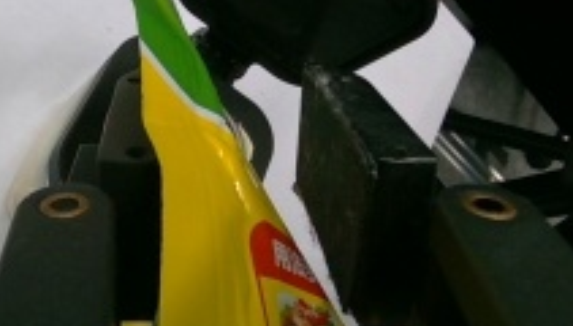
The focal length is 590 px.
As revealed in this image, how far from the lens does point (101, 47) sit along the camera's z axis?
28.9cm

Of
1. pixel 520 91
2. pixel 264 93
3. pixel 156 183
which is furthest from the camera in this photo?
pixel 520 91

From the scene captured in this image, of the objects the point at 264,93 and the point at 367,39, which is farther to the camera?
the point at 264,93

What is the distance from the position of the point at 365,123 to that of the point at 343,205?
0.013 meters

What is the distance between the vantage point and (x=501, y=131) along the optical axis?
1457 mm

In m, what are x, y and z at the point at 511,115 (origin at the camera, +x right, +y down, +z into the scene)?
(0.547, -0.123, 1.575)

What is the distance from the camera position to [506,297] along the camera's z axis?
0.067 metres

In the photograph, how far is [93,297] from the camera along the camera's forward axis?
59 mm

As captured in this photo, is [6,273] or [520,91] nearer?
[6,273]

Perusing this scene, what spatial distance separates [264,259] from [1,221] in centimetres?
19.7

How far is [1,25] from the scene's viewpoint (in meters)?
0.258

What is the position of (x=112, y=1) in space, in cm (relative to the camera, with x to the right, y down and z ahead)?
(-9.2, -8.6, 29.8)

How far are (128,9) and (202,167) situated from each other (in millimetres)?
242

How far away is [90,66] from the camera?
28.3 cm

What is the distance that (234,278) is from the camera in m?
0.080

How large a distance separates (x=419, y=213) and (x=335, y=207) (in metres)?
0.015

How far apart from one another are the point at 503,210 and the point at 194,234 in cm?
4.0

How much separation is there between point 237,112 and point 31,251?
0.166m

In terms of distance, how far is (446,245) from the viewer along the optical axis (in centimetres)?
7.8

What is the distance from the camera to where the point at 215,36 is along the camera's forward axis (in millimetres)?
222

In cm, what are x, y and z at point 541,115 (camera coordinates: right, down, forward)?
(63.5, -12.6, 162.4)

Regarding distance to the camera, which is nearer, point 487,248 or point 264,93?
point 487,248

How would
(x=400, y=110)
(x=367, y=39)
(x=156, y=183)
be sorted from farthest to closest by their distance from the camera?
(x=400, y=110) > (x=367, y=39) > (x=156, y=183)
